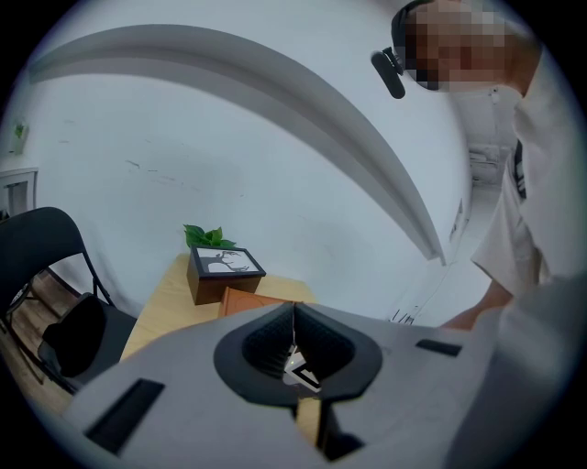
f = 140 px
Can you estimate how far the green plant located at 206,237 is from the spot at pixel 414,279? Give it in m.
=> 2.167
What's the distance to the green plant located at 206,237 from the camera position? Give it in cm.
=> 45.6
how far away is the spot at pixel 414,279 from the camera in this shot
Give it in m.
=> 1.401
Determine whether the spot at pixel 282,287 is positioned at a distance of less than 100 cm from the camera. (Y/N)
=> Y.
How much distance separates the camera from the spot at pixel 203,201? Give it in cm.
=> 45.8
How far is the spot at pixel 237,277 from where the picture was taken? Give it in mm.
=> 361
